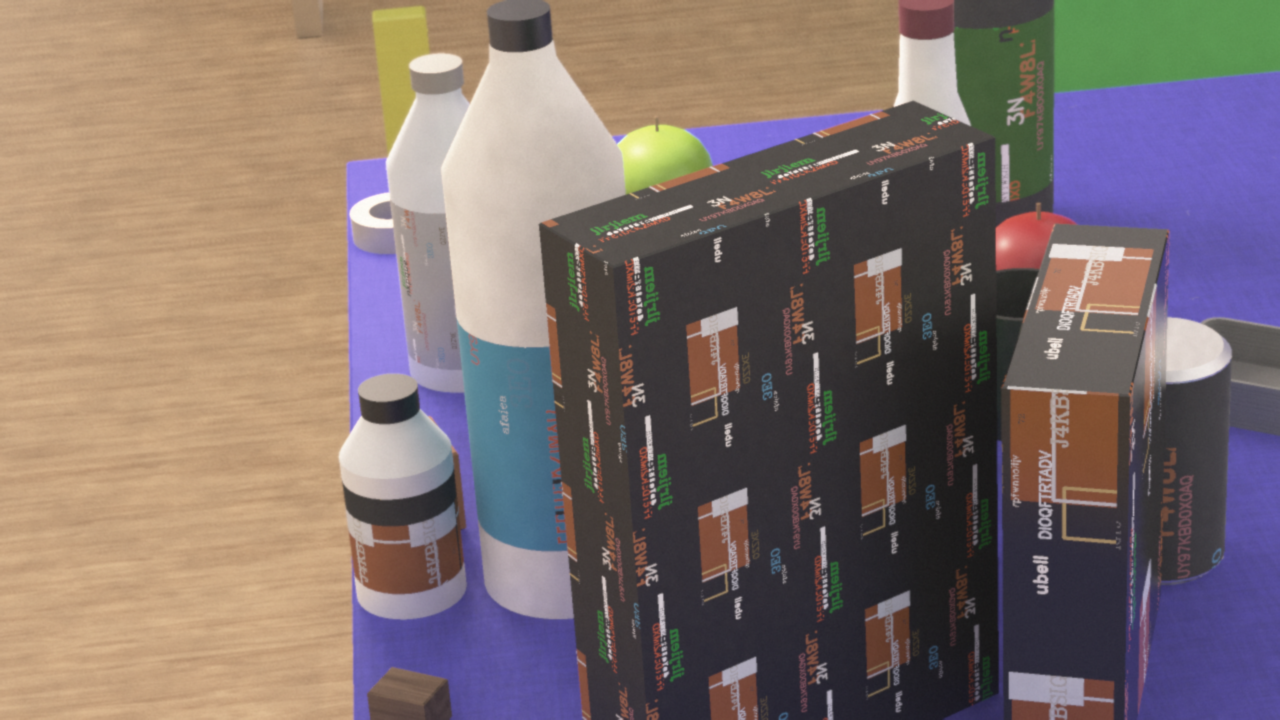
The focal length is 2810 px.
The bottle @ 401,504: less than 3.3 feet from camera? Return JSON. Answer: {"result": false}
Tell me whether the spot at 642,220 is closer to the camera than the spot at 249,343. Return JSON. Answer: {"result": true}
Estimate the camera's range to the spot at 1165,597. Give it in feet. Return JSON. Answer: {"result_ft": 4.6}
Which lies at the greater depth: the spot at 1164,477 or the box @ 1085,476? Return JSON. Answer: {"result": "spot at 1164,477"}
